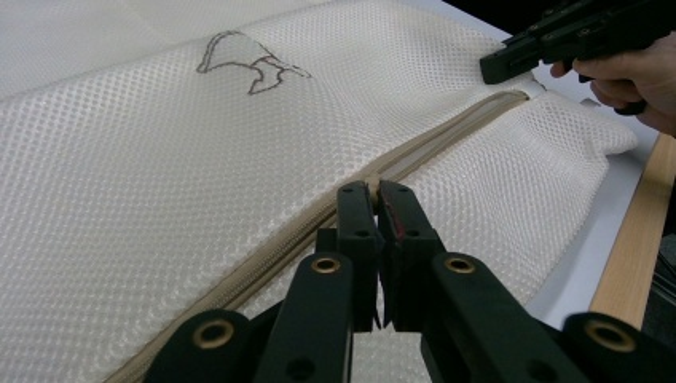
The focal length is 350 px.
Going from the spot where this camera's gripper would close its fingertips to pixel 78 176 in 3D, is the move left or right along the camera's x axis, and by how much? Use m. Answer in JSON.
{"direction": "left", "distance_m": 0.153}

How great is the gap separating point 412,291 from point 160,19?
0.371 meters

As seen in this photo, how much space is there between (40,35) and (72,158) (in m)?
0.168

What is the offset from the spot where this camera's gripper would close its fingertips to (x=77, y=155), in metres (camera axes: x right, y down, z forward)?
(-0.157, -0.028, 0.081)

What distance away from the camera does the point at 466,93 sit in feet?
0.908

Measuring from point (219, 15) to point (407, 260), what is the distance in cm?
37.9

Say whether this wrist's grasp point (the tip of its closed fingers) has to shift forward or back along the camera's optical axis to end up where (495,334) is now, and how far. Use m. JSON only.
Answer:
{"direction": "back", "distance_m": 0.058}

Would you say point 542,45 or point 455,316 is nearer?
point 455,316

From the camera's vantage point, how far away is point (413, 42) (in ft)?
0.992

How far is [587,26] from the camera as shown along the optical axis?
0.834 ft

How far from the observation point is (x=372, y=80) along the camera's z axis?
281 millimetres

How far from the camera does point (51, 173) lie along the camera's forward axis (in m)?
0.188

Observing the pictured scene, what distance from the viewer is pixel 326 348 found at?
0.053 metres

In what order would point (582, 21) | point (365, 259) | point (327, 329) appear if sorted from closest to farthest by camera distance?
point (327, 329), point (365, 259), point (582, 21)

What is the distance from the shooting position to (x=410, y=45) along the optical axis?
11.89 inches

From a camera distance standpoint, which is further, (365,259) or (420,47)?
(420,47)

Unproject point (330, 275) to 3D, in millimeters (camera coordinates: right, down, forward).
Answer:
(-1, 17, 69)

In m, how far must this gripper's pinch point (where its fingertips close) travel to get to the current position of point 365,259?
0.036

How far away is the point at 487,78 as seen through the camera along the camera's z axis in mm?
282

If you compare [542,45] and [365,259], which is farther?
[542,45]

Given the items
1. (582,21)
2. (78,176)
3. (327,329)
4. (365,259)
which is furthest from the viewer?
(582,21)

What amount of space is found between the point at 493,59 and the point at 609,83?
103 millimetres

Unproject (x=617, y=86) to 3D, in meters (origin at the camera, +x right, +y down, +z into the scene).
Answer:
(0.230, -0.086, 0.282)

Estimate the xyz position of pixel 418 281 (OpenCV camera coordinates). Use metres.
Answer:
(0.018, 0.020, 0.079)

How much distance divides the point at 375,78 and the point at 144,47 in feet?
0.669

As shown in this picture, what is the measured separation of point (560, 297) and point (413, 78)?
0.193 metres

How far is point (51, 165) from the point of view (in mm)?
189
